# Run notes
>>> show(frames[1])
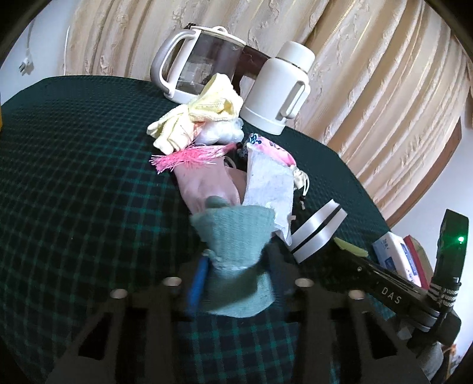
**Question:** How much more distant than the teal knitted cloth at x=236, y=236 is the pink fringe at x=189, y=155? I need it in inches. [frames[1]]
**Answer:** roughly 3.8 inches

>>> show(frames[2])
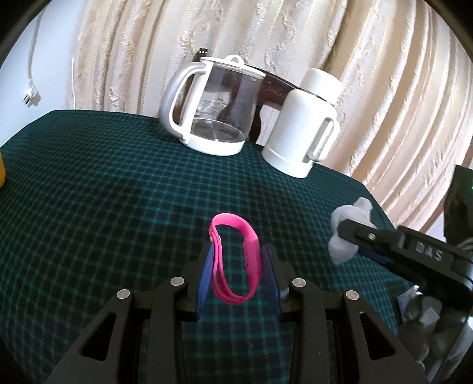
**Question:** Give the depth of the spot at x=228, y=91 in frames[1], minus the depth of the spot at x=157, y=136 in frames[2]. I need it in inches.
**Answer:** -6.2 inches

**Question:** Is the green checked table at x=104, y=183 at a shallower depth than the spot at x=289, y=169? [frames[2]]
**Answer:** yes

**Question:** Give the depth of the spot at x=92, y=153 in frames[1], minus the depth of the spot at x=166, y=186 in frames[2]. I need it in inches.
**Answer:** -3.2 inches

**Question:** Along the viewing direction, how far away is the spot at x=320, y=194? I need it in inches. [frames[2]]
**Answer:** roughly 14.8 inches

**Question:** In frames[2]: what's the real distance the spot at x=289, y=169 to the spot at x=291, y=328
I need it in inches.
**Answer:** roughly 12.3 inches

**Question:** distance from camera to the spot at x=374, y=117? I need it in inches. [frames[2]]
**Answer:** roughly 19.1 inches

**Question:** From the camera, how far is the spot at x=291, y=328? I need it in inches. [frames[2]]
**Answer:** roughly 5.6 inches

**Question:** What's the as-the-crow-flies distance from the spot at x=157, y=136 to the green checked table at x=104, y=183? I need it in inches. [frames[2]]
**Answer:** roughly 6.8 inches

